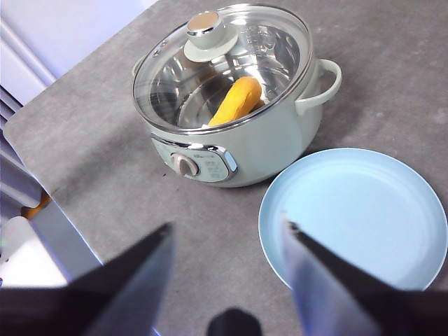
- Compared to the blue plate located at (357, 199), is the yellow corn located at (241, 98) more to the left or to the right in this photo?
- Left.
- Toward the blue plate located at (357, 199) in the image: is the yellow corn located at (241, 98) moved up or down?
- Down.
